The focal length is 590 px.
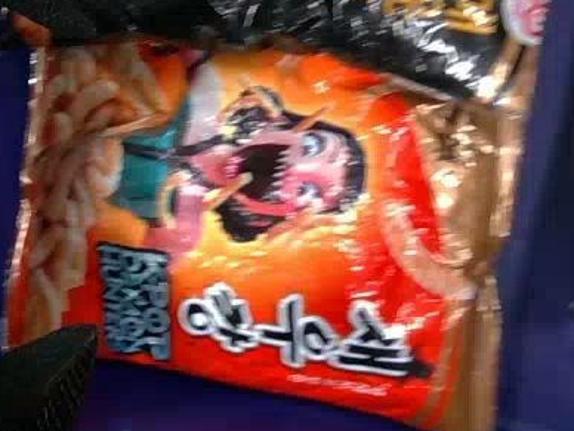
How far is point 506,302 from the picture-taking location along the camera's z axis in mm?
247

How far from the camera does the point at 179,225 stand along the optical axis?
23.4 cm

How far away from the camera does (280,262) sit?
226 mm

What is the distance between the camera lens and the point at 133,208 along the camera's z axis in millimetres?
239

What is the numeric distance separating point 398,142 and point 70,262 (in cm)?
14.8

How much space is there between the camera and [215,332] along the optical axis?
243mm

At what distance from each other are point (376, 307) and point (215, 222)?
0.07 metres

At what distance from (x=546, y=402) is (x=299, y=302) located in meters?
0.12

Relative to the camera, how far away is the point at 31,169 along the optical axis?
272 millimetres

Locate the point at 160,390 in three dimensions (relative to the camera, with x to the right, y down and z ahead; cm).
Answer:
(-5.3, 7.4, 25.6)

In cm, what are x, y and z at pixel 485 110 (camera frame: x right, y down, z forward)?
(7.0, -3.7, 20.0)

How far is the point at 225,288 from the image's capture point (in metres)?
0.23

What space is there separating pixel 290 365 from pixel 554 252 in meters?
0.12

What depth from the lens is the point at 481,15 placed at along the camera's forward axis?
0.19m

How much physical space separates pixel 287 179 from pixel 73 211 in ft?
0.31

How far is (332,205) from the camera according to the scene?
0.22m

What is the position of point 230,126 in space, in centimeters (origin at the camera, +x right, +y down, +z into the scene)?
(-2.2, -3.5, 22.7)

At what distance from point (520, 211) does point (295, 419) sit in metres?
0.13
